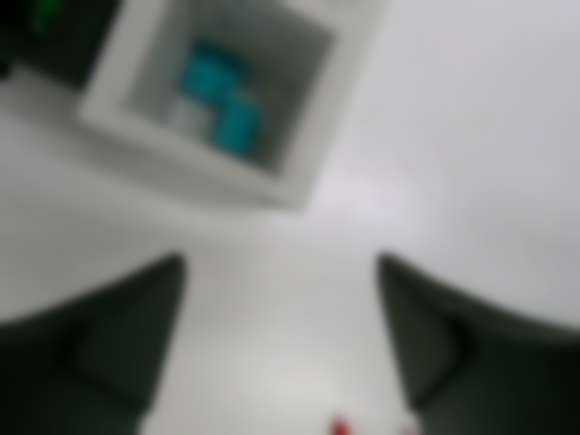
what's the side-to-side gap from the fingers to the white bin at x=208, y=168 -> left: 3.2 cm
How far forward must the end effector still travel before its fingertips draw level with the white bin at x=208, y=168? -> 3.8 cm
